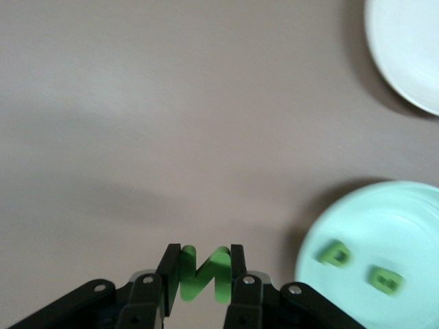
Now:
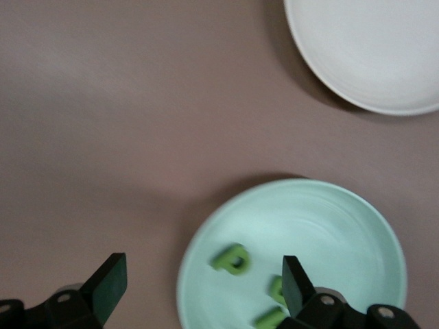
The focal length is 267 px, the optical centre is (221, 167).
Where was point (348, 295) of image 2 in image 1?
out of view
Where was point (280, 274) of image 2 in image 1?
[377, 264]
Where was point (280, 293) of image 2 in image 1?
[379, 280]
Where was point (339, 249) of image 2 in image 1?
[429, 240]
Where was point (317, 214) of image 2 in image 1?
[408, 211]
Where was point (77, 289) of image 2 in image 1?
on the gripper
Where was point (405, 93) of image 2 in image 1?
out of view
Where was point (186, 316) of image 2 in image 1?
hidden
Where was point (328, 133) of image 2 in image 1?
[412, 140]
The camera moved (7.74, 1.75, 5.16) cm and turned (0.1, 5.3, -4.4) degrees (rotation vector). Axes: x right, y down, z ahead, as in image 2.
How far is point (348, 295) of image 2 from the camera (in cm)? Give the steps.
In image 1: out of view, so can't triangulate
Depth ~ 25.0 cm
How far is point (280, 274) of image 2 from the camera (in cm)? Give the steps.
In image 1: (377, 264)
Lens distortion: small
With the camera's turn undone = (377, 264) rotated by (-0.1, -5.3, 4.4) degrees = (338, 270)
Disparity in x = 338 - 280 = 58 px
Pixels from centre = 338 - 221 = 117 px
Depth = (focal length * move right - pixels from centre * move ahead) / disparity = (267 * 7.74 - 117 * 5.16) / 58 = (2066.58 - 603.72) / 58 = 1462.86 / 58 = 25.2 cm
